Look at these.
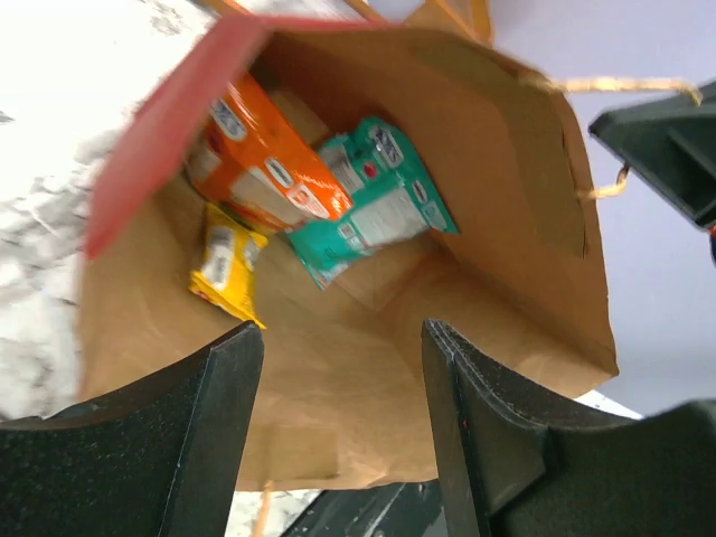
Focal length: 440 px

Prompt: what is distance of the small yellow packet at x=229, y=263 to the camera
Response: 33.5 cm

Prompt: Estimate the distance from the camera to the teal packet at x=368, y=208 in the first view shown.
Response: 39.9 cm

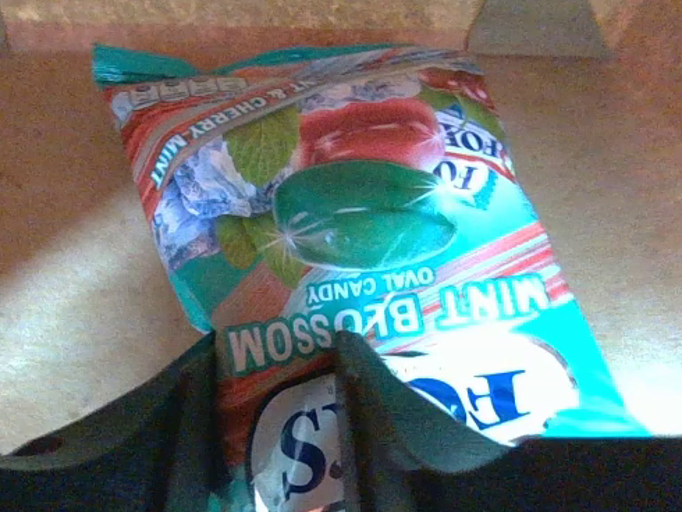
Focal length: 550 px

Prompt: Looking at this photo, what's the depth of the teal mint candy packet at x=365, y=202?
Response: 14.1 cm

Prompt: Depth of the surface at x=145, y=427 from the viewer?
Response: 7.9 cm

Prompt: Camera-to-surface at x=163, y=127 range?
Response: 14.8 cm

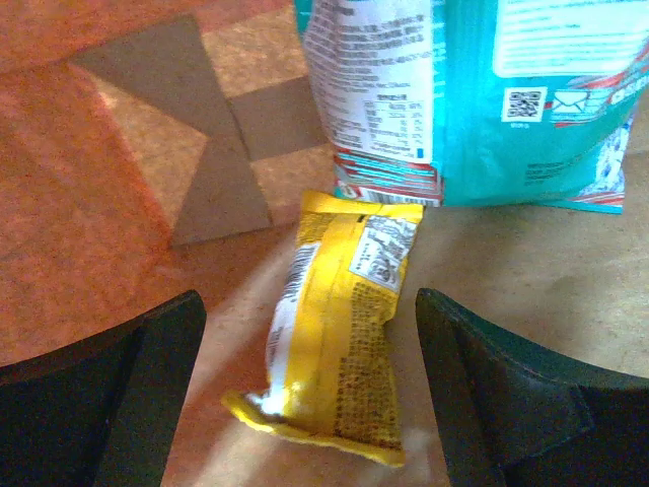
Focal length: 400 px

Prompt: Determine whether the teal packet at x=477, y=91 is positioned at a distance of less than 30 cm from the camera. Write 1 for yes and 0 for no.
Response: 1

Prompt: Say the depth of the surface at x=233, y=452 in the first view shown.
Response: 11.3 cm

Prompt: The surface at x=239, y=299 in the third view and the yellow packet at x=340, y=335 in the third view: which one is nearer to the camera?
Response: the yellow packet at x=340, y=335 in the third view

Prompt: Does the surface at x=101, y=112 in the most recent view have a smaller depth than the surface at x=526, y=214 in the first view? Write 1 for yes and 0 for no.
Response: 1

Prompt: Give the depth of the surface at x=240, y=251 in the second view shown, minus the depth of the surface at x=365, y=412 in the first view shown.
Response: -19.1 cm

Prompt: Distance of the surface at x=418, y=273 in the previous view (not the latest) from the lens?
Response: 13.8 cm

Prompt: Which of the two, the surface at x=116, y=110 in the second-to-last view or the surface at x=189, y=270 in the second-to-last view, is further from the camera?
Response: the surface at x=116, y=110 in the second-to-last view

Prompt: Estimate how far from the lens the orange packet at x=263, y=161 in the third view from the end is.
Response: 29.8 cm

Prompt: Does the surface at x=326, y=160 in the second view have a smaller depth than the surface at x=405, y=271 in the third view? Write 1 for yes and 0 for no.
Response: 1

